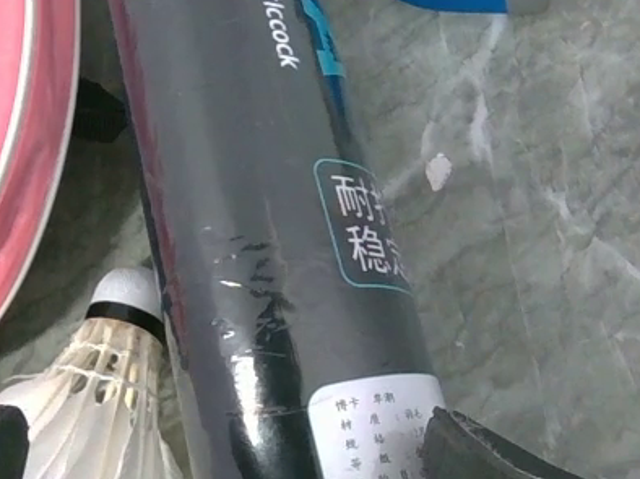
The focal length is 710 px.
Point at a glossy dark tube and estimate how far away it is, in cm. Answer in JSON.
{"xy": [298, 343], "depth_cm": 14.7}
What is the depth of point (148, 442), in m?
0.21
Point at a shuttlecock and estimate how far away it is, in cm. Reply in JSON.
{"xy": [103, 476], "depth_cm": 19.0}
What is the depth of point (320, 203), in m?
0.16
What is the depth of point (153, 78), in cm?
17.1
